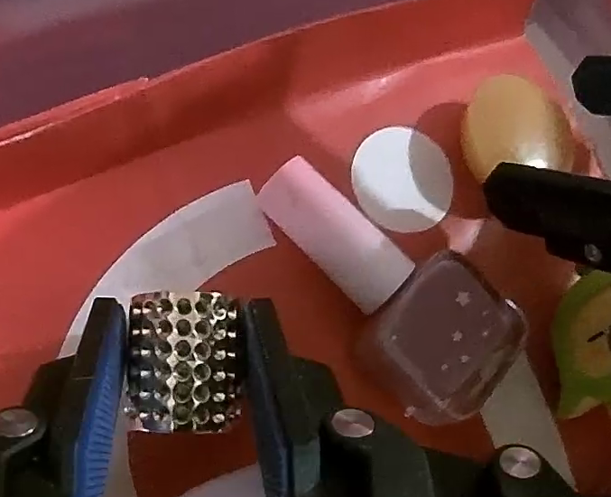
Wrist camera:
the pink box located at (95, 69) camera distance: 11.8 cm
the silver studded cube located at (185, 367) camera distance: 10.4 cm
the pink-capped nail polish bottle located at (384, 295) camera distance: 13.2 cm
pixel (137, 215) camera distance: 13.9 cm
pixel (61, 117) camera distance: 11.6 cm
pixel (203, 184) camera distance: 14.5 cm
